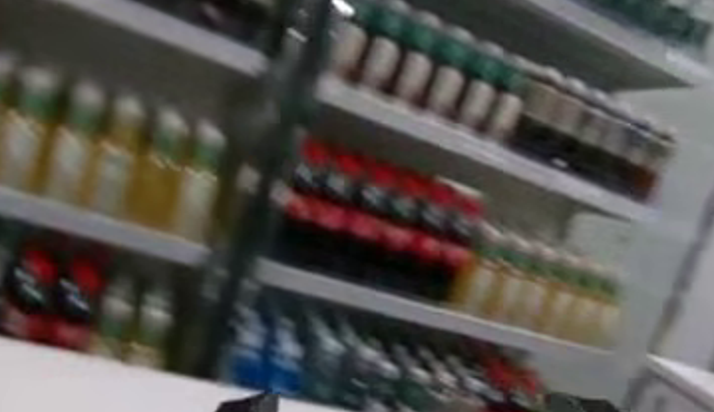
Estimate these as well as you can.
true distance the point at [671, 223] to the point at [709, 44] ... 44 centimeters
depth reading for the point at [669, 283] ... 145 centimeters
depth reading for the point at [60, 206] ... 111 centimeters
camera-to-point at [671, 223] distance ... 150 centimeters
the point at [709, 44] depth estimate ... 155 centimeters
the point at [60, 206] → the point at [669, 283] length ... 126 centimeters
the point at [239, 333] or the point at [681, 120] farther away ... The point at [681, 120]
